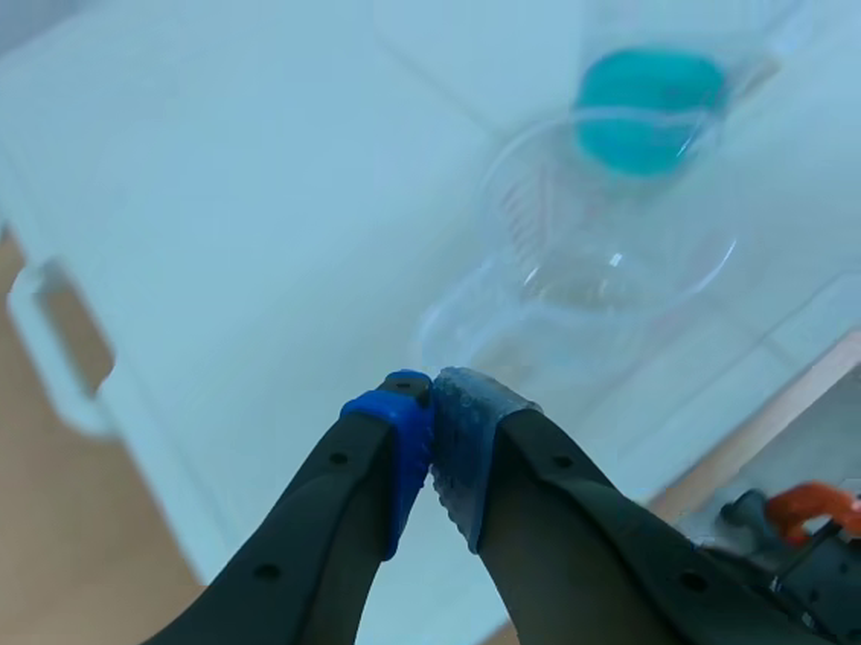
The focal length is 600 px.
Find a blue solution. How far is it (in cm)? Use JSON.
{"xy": [648, 115], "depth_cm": 30.4}
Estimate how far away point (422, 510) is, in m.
0.279
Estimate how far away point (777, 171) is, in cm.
33.1
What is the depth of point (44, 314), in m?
0.364
